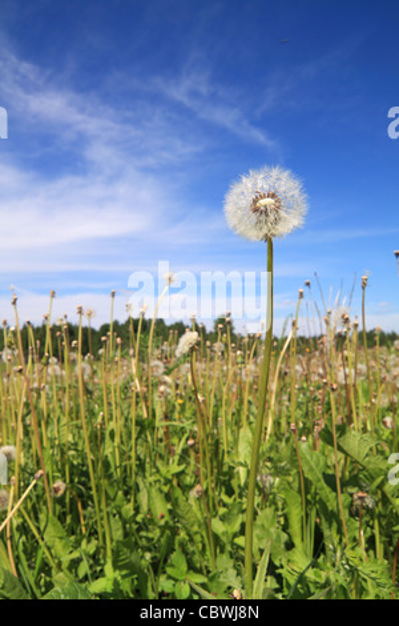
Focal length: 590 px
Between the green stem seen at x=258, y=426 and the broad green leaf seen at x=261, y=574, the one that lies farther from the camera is the broad green leaf.
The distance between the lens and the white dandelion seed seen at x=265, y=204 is 13.9 inches.
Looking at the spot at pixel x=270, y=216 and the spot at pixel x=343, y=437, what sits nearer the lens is the spot at pixel x=270, y=216.
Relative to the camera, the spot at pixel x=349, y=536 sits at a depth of 20.8 inches.
